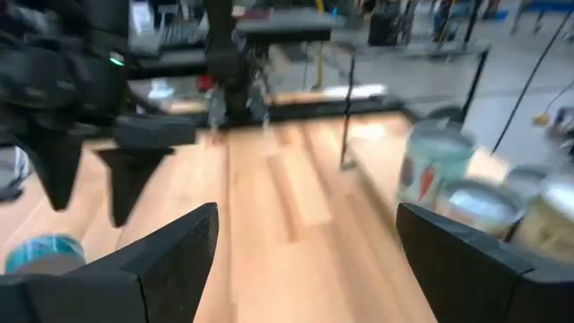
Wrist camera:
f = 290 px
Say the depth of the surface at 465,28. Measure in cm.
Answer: About 378.4 cm.
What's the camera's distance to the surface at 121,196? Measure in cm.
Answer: 23.8 cm.
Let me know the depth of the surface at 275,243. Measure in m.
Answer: Somewhere near 0.352 m.
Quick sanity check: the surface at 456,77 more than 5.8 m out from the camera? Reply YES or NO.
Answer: NO
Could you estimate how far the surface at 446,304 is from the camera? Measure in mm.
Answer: About 80 mm from the camera.
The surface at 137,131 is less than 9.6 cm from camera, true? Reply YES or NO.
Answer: NO
